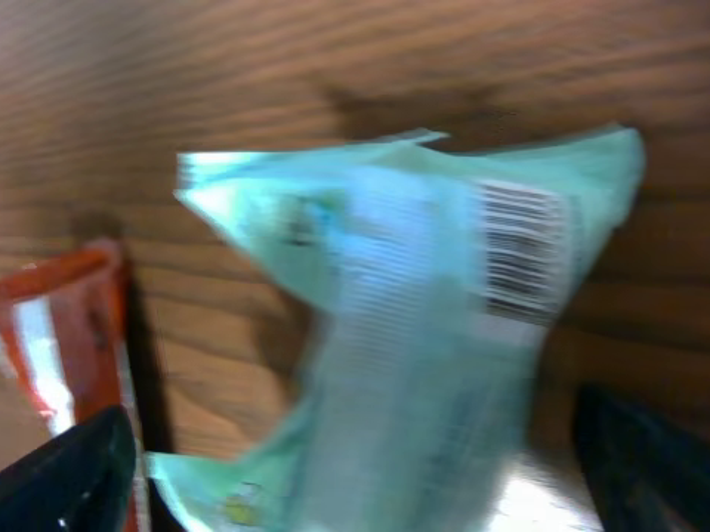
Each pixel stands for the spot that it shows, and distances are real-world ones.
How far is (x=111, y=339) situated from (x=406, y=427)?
12.0 centimetres

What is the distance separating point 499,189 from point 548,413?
5.3 cm

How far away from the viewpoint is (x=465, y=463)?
7.4 cm

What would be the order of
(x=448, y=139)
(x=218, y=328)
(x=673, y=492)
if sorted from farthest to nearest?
(x=218, y=328), (x=448, y=139), (x=673, y=492)

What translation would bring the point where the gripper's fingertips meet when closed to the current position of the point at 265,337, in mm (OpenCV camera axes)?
(-23, -14, 44)

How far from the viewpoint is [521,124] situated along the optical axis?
104 mm

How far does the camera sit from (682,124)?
3.54 inches

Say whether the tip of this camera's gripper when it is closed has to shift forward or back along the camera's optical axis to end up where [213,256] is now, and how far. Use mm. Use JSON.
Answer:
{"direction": "forward", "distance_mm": 54}

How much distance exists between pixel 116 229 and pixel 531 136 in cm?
14.4

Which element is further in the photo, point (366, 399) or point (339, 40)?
point (339, 40)

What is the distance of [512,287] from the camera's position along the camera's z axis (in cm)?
7.3

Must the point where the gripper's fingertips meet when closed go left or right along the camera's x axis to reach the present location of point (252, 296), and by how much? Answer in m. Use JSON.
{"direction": "left", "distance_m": 0.027}

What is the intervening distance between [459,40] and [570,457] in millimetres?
93

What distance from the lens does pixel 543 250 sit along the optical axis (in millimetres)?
73

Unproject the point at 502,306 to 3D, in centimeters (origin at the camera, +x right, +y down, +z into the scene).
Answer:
(2.2, 0.6, 7.2)

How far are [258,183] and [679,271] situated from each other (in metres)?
0.08

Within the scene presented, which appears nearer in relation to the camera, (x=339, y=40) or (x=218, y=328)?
(x=339, y=40)

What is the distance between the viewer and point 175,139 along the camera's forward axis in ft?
0.51

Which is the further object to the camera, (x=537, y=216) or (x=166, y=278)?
(x=166, y=278)

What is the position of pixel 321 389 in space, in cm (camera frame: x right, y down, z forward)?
(-0.5, 1.9, 7.3)

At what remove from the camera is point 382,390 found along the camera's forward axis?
2.80 inches

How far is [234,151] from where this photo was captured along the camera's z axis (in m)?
0.14

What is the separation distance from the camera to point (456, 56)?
0.11 meters

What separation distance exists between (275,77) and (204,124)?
3.0 centimetres

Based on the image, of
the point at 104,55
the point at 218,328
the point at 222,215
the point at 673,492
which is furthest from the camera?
the point at 104,55

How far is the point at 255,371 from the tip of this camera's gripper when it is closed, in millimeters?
53

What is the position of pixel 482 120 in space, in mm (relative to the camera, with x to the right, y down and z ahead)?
(28, -32, 108)
